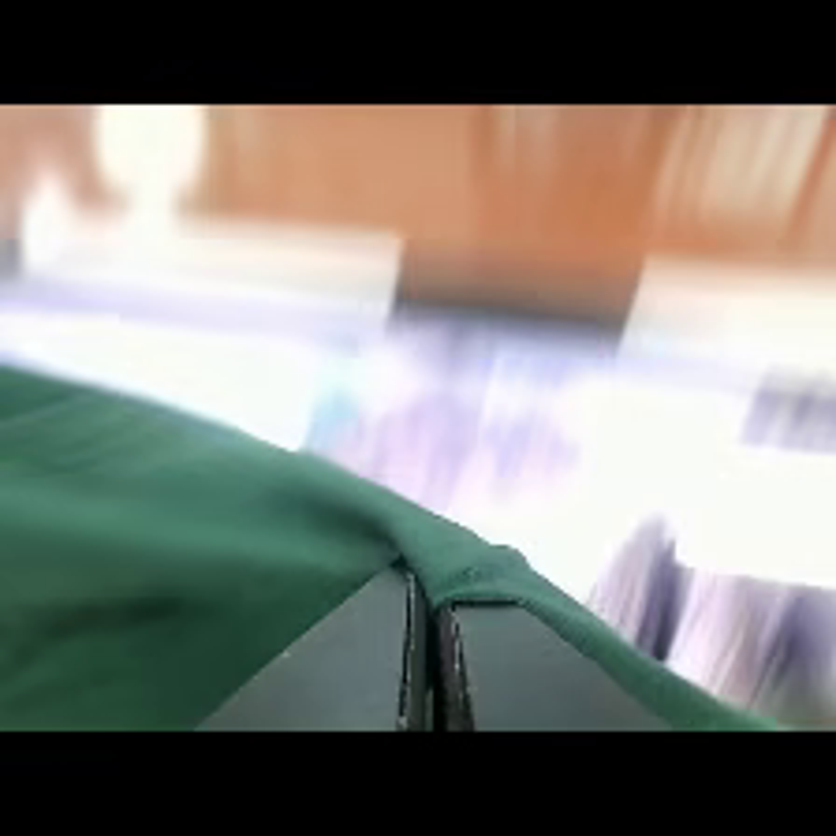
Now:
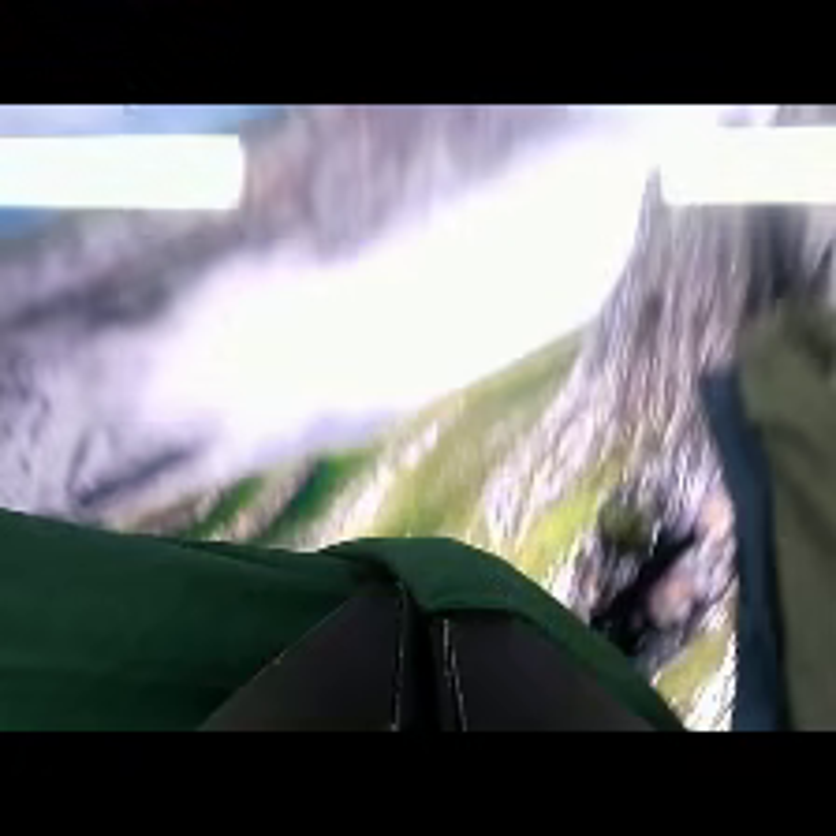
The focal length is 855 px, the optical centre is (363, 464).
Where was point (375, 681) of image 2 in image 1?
on the gripper
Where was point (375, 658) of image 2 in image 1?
on the gripper
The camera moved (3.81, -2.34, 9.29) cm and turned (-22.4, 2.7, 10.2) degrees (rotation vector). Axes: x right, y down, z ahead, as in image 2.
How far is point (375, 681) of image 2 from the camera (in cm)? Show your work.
Match in image 1: it moves with the camera, so can't triangulate
Depth ≈ 12.1 cm
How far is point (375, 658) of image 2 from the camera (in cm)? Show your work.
Match in image 1: it moves with the camera, so can't triangulate
Depth ≈ 12.6 cm
